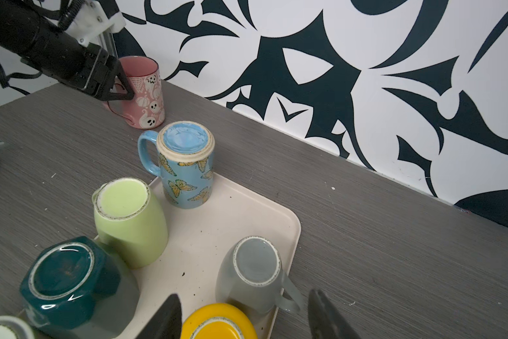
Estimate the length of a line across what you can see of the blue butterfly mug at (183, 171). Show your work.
True size ≈ 13.5 cm
Edges: (169, 124), (195, 207)
Size in the image = √((195 − 169)² + (207 − 124)²) = 87 px
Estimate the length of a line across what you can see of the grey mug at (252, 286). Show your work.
True size ≈ 8.2 cm
Edges: (231, 247), (267, 313)
Size in the image = √((267 − 231)² + (313 − 247)²) = 75 px
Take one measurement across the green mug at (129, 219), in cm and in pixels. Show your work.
True size ≈ 11.8 cm
Edges: (118, 179), (142, 266)
Size in the image = √((142 − 118)² + (266 − 179)²) = 90 px
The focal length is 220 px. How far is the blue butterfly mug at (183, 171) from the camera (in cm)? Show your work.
Distance = focal length × true size ÷ size in the image = 220 × 13.5 ÷ 87 = 34.1 cm
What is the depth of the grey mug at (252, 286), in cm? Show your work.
Distance = focal length × true size ÷ size in the image = 220 × 8.2 ÷ 75 = 24.1 cm
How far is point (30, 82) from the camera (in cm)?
56.2
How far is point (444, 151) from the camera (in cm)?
47.6
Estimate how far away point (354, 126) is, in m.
0.525
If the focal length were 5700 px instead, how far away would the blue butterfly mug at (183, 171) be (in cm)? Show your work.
Distance = focal length × true size ÷ size in the image = 5700 × 13.5 ÷ 87 = 884.5 cm
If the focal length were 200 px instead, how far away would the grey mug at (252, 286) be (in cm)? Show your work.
Distance = focal length × true size ÷ size in the image = 200 × 8.2 ÷ 75 = 21.9 cm
